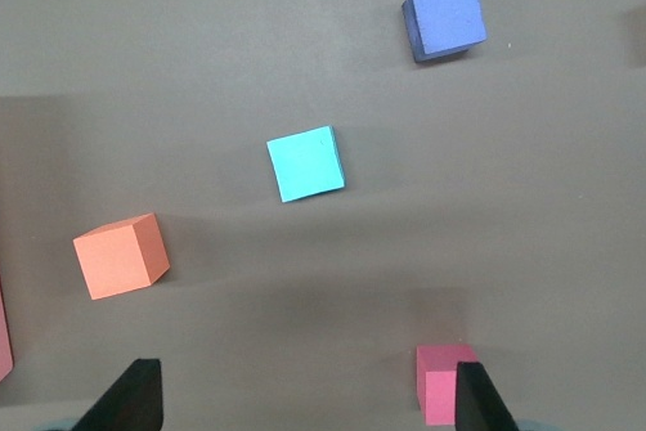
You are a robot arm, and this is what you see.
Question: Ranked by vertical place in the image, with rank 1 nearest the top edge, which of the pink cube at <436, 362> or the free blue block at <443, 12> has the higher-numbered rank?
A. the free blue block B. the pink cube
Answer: B.

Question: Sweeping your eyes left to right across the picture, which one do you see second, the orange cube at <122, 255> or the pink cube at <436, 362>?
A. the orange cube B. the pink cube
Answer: B.

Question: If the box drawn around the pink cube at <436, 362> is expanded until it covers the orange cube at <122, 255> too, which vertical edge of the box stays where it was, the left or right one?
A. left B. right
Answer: B.

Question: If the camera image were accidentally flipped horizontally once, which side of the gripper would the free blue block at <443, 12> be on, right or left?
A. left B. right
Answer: A.

